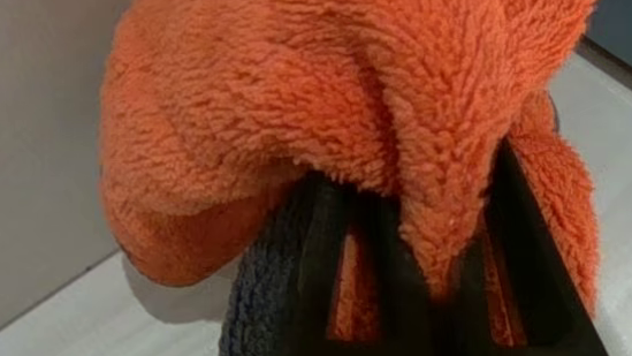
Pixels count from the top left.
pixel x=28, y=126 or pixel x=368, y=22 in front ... pixel x=368, y=22
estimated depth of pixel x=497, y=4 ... 9.7cm
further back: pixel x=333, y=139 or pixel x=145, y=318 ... pixel x=145, y=318
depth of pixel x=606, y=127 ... 22.9cm
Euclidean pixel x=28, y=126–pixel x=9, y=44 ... 2.4cm
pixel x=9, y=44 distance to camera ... 16.6cm
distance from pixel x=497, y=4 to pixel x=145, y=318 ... 15.7cm
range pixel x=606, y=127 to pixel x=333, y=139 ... 15.5cm
